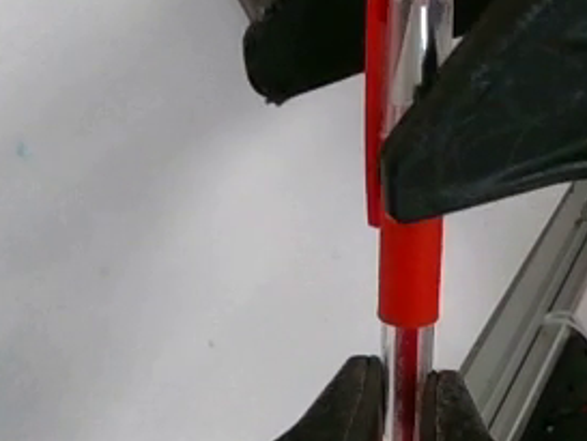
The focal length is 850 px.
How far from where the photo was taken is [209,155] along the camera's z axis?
0.44 meters

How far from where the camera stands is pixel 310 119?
0.49 meters

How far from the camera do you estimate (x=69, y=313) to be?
370 mm

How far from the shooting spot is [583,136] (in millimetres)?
128

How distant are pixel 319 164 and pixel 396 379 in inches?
14.03

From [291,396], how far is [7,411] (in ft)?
0.47

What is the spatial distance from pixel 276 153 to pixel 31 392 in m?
0.18

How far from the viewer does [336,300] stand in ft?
1.55

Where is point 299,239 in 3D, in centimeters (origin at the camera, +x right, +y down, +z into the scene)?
(0.5, 1.1, 46.6)

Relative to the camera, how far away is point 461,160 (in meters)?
0.12

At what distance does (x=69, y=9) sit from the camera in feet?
1.33

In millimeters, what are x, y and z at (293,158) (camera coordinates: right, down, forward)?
(1, -34, 476)

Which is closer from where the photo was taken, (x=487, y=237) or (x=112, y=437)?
(x=112, y=437)

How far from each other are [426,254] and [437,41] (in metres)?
0.03

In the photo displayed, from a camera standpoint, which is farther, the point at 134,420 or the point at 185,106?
the point at 185,106

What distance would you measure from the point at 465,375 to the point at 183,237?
8.72 inches

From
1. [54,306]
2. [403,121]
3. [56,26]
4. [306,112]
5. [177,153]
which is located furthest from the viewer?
[306,112]

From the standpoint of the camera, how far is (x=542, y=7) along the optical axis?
112 mm

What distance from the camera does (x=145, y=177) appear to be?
410 mm

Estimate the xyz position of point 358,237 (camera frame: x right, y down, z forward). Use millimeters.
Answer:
(38, 10, 496)

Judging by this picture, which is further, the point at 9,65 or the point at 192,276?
the point at 192,276

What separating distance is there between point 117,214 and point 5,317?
69mm

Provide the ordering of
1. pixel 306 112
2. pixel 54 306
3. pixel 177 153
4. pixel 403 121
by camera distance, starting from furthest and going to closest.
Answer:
pixel 306 112 > pixel 177 153 > pixel 54 306 > pixel 403 121
